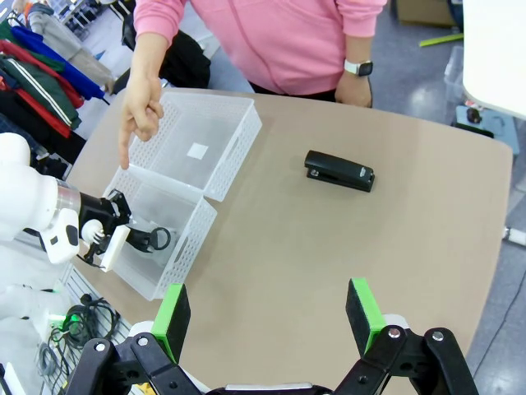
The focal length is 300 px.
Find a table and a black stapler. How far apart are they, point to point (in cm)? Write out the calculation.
Table: at (329, 248), depth ≈ 47.1 cm
Black stapler: at (339, 169), depth ≈ 46.7 cm
Difference in the image plane ≈ 12.7 cm
Depth difference = 47.1 − 46.7 = 0.4 cm
Straight-line distance = √(difference in the image plane² + depth difference²) = √(12.7² + 0.4²) = 12.7 cm
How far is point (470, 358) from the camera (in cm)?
95.2
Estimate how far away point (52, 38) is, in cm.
173.8
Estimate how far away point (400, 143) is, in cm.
48.9
